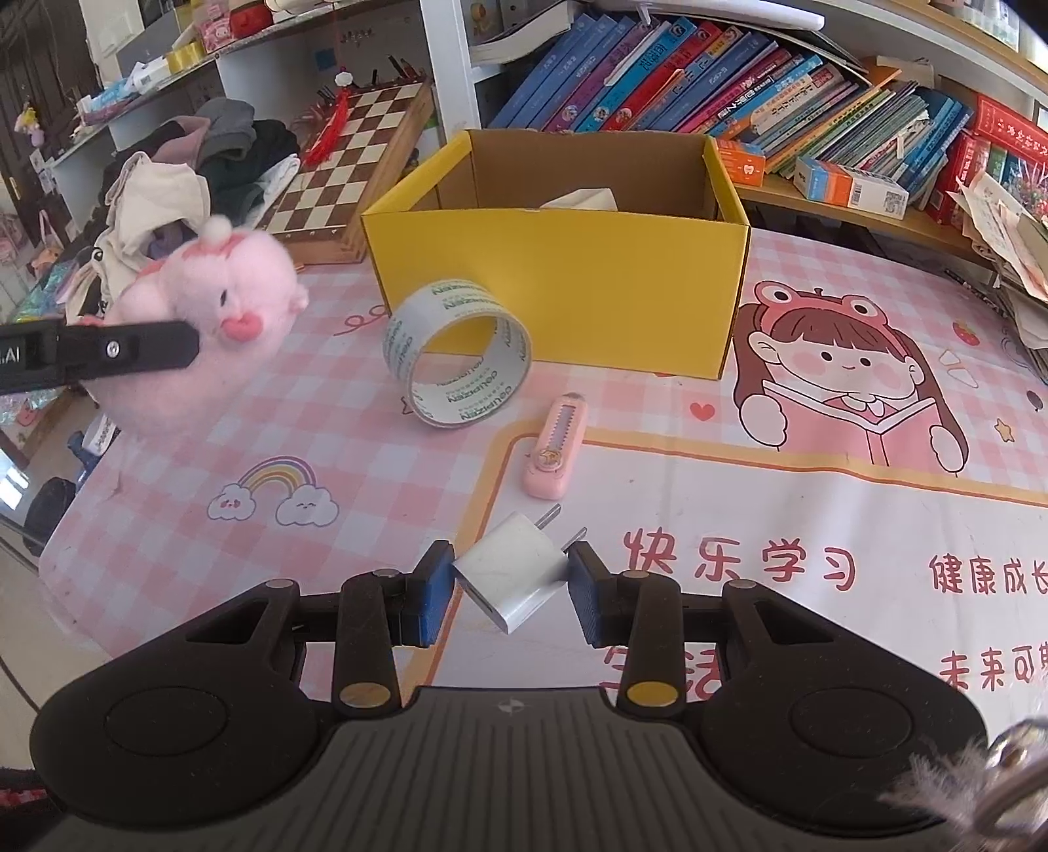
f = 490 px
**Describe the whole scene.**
A black gripper holds a small white plug adapter above a table with a pink checked cover decorated with cartoons and Chinese writing. An open yellow box, a roll of tape, a pink cutter and a fluffy pink toy are also in view. Behind them are a shelf of books, a checkered board and a pile of clothes.

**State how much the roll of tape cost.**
Can't tell from the photo.

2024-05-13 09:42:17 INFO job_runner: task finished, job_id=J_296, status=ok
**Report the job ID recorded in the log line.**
The job ID is J_296.

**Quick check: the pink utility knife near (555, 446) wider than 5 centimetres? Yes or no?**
No.

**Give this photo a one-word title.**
Desk

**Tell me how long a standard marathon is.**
About 42.2 kilometres

